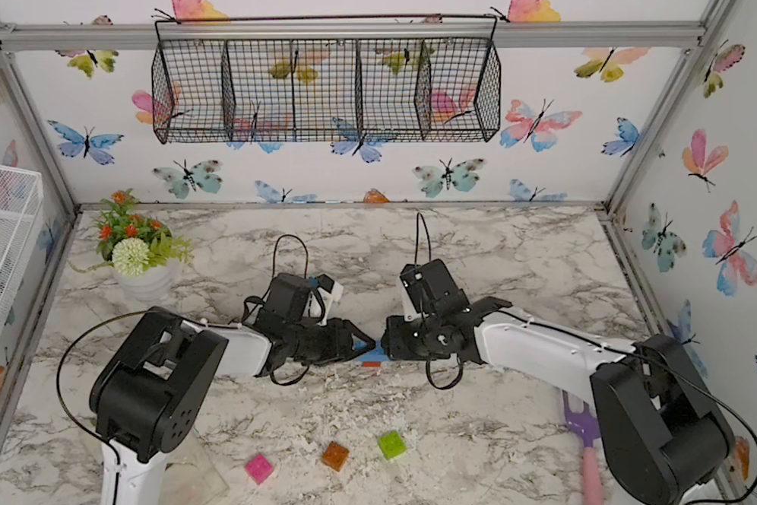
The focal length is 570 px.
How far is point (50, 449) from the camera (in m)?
0.90
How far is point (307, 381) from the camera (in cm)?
97.6
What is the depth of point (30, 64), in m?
1.02
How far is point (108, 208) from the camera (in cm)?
99.9
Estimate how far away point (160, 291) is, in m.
1.06
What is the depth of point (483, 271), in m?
1.13
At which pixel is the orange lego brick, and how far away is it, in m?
(334, 455), 0.875 m
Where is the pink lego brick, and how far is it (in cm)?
(259, 468), 86.3 cm
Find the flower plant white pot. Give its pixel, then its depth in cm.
(141, 251), 93.9 cm
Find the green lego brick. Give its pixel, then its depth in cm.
(392, 446), 89.1 cm
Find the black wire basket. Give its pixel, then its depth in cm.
(323, 77), 99.1 cm
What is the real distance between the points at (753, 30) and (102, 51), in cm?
108.7
